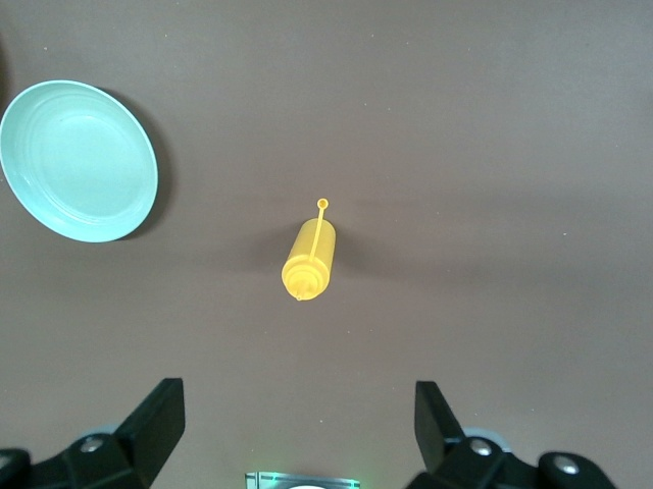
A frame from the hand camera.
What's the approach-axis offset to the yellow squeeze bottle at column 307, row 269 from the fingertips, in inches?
8.5 in

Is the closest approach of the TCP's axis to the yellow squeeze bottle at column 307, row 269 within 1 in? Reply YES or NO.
YES

